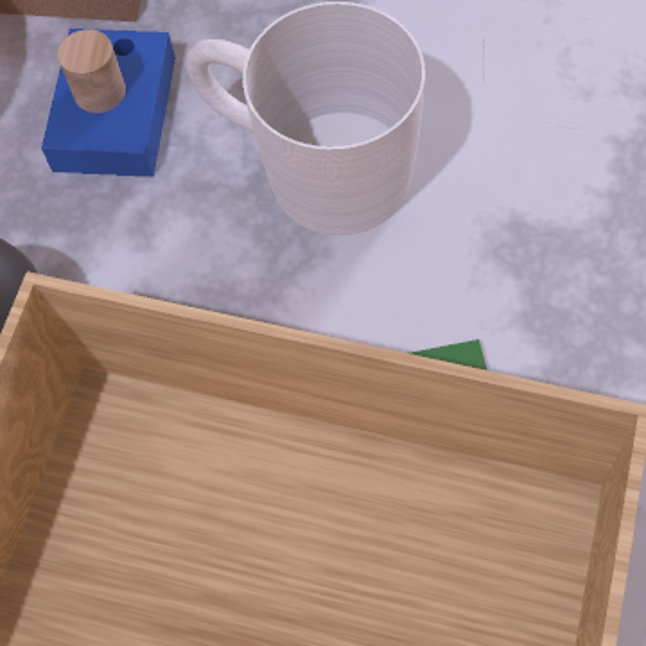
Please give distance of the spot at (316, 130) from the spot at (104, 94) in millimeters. 97
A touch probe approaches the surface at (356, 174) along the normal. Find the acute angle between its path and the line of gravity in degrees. 88
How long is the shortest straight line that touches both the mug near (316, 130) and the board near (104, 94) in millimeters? 23
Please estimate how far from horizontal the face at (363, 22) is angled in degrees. 89
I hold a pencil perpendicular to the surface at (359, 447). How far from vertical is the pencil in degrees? 0
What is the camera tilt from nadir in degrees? 26
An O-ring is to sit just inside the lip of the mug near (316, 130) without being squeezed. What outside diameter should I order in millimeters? 71
